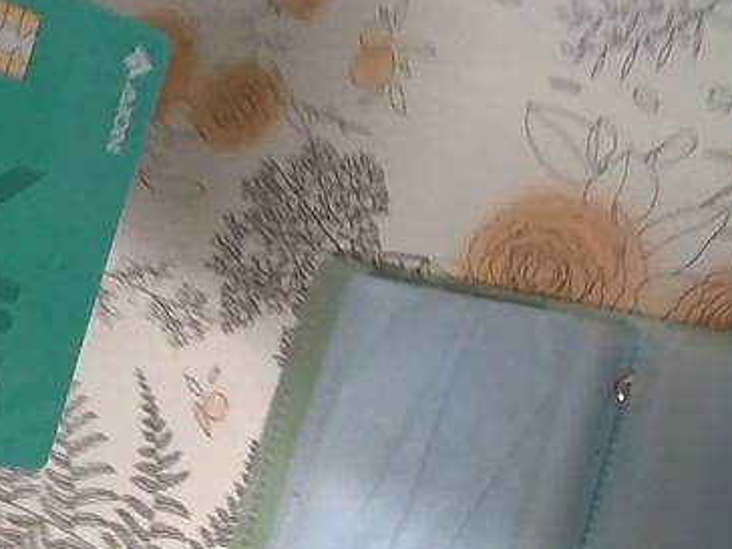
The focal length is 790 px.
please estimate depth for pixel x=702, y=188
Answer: Roughly 7.2 in
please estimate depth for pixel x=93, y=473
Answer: Roughly 8.4 in
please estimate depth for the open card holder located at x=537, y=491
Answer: Roughly 6.6 in
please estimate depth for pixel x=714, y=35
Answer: Roughly 7.7 in
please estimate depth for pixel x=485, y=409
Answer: Roughly 6.9 in
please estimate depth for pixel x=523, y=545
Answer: Roughly 6.5 in
